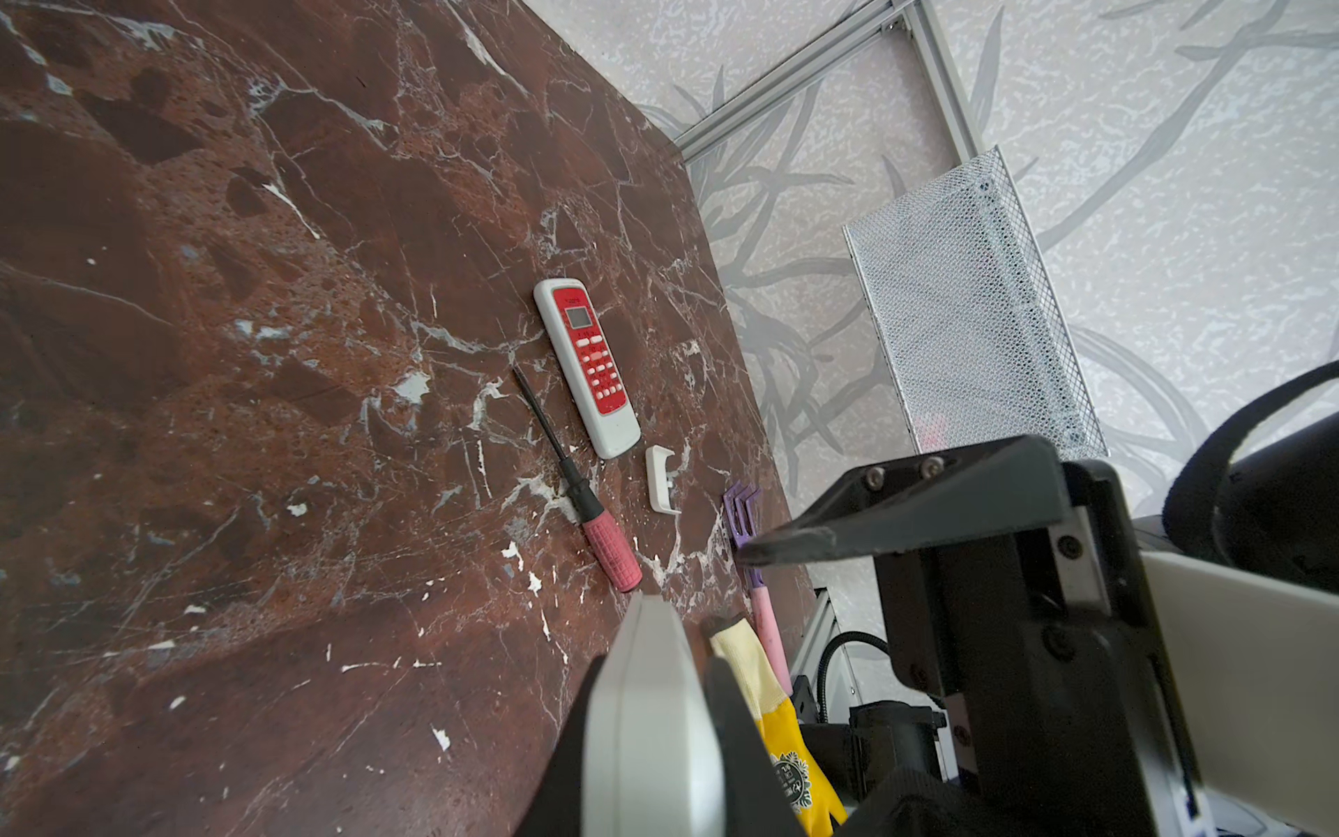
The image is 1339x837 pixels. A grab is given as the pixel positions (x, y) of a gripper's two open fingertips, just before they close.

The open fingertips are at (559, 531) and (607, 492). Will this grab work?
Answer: Yes

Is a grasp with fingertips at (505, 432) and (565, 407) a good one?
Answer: No

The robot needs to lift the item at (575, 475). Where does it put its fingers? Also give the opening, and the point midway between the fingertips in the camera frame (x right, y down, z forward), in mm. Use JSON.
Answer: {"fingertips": [[561, 543], [609, 496]], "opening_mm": 62, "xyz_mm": [-56, 65, 326]}

